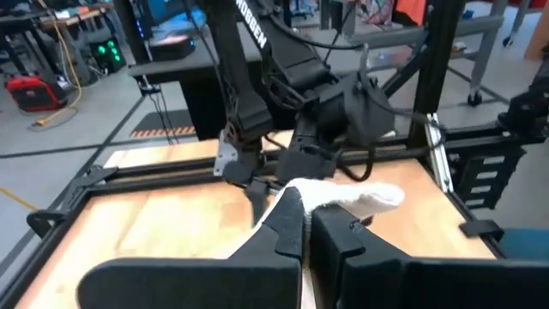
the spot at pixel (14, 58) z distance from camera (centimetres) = 368
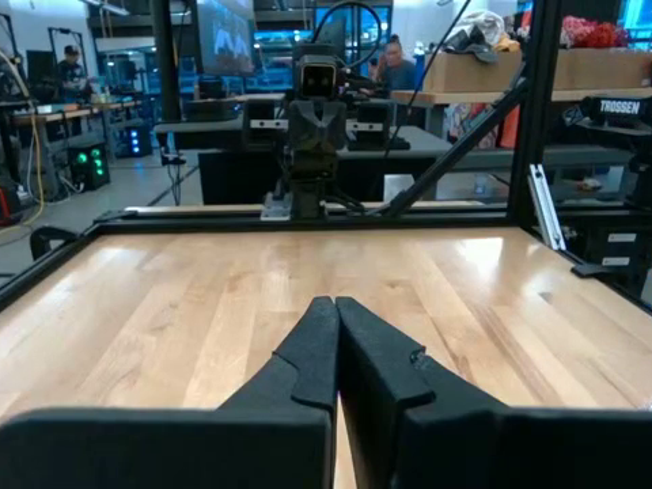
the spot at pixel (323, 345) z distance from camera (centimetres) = 8
